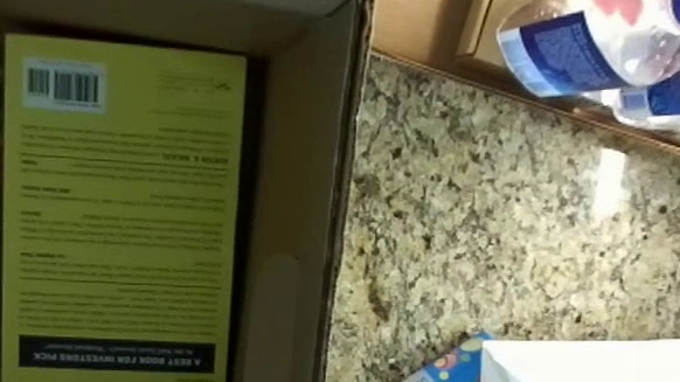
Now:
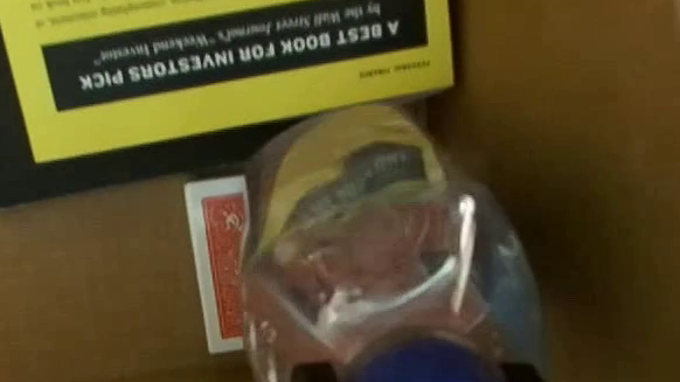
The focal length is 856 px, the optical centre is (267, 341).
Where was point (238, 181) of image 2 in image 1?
out of view
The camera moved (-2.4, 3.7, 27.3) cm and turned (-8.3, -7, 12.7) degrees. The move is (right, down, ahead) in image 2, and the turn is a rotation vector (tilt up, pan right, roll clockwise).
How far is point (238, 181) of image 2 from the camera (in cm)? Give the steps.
Match in image 1: out of view, so can't triangulate
Depth by eye ≈ 31.2 cm
